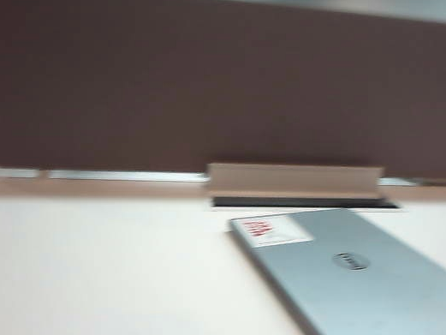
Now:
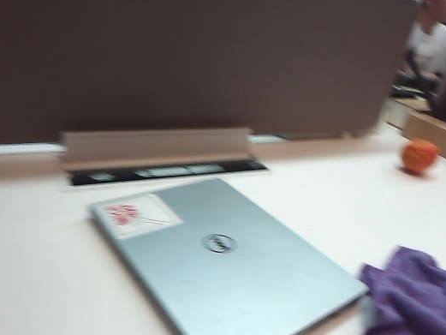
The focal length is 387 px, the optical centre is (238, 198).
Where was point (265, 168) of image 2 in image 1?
[397, 207]
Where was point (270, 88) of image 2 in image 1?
[405, 129]
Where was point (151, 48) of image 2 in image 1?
[292, 90]
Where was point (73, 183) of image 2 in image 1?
[215, 205]
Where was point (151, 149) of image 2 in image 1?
[283, 182]
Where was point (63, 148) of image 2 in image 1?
[208, 178]
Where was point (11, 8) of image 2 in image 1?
[184, 58]
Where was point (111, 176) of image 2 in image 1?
[249, 202]
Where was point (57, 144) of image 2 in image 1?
[203, 174]
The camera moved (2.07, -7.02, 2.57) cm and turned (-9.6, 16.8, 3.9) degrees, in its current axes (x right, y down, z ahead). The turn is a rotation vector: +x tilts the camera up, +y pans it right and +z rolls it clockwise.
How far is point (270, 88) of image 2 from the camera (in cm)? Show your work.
Same point in image 1: (405, 129)
Lens distortion: small
Corrected for the turn = (405, 129) rotated by (9.6, -16.8, -3.9) degrees = (280, 60)
Parallax in y = 60 - 88 = -28 px
Pixels from centre = 60 - 198 = -138 px
Depth = (focal length · move down - pixels from centre · move ahead) / parallax = (387 · (-7.02) - (-138) · 2.57) / (-28) = (-2716.74 - (-354.66)) / (-28) = -2362.08 / (-28) = 84.4 cm
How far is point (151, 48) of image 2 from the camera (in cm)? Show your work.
Same point in image 1: (292, 90)
Lens distortion: small
Corrected for the turn = (292, 90) rotated by (9.6, -16.8, -3.9) degrees = (167, 15)
Parallax in y = 15 - 48 = -33 px
Pixels from centre = 15 - 198 = -183 px
Depth = (focal length · move down - pixels from centre · move ahead) / parallax = (387 · (-7.02) - (-183) · 2.57) / (-33) = (-2716.74 - (-470.31)) / (-33) = -2246.43 / (-33) = 68.1 cm
